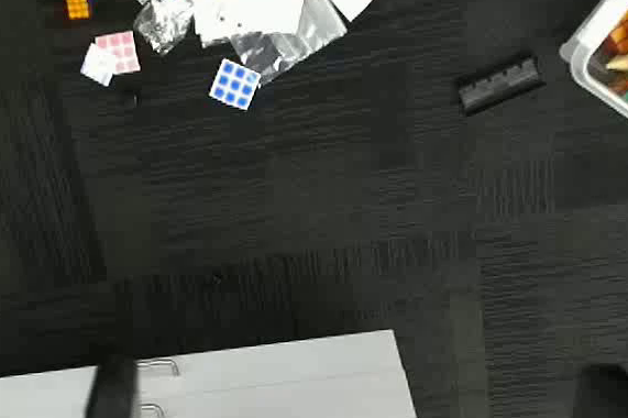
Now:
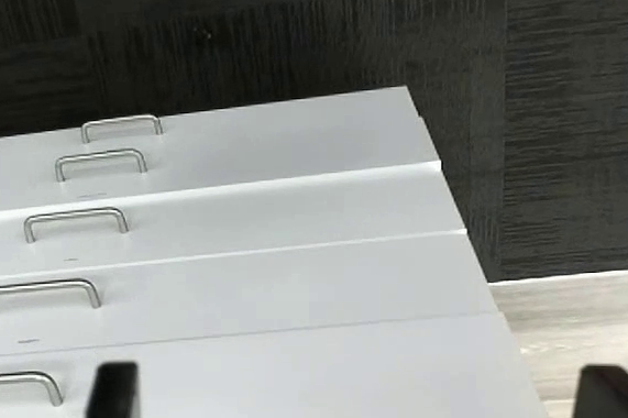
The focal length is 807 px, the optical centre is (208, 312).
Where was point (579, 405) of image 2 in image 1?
on the gripper
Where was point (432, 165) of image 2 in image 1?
out of view
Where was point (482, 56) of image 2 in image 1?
[460, 295]
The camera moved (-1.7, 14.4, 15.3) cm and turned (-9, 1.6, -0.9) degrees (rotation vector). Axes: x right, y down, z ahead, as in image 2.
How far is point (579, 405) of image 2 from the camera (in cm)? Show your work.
In image 1: it moves with the camera, so can't triangulate
Depth by eye ~ 16.0 cm
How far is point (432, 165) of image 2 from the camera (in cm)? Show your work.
In image 1: out of view, so can't triangulate
Depth by eye ~ 87.5 cm
